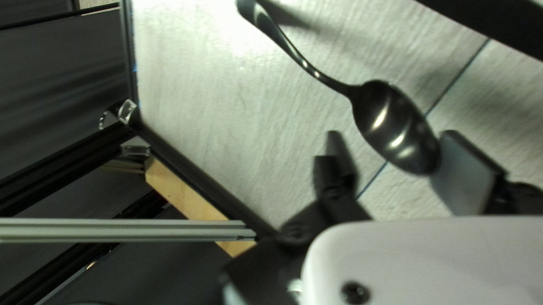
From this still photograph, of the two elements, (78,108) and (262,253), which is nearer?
(262,253)

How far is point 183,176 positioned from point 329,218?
34.1 cm

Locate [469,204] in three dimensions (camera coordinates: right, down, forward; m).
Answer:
(0.085, 0.023, 0.129)

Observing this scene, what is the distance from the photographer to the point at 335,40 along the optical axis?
8.36 inches

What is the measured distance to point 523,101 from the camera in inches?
6.57

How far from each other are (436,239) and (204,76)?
27.7 cm

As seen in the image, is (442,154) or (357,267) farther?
(442,154)

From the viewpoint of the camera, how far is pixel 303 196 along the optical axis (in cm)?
31.6

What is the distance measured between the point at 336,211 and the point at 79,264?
0.838 m

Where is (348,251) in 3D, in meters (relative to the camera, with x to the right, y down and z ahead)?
(0.020, 0.025, 0.076)

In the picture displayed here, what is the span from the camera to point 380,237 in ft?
0.259

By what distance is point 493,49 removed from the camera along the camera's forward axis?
16.3 centimetres

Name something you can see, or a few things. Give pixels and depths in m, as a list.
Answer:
- spoon (390, 127): 0.142 m

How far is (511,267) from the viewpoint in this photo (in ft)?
0.231

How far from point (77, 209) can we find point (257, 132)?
673 mm

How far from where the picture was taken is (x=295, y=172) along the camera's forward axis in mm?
304

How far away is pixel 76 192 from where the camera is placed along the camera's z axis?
2.578 feet

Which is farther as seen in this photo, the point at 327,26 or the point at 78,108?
the point at 78,108
